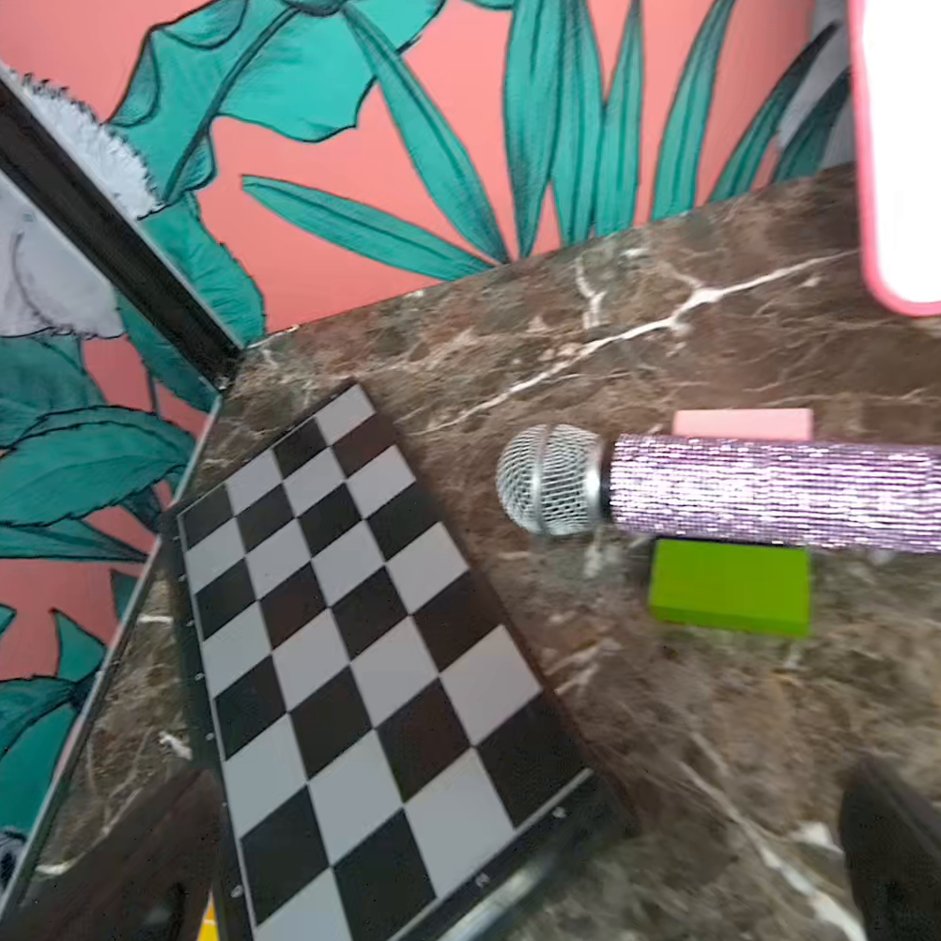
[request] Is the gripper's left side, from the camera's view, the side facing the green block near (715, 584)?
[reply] no
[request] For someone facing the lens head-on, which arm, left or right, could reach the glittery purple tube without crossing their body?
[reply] left
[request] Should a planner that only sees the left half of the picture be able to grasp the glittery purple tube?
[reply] no
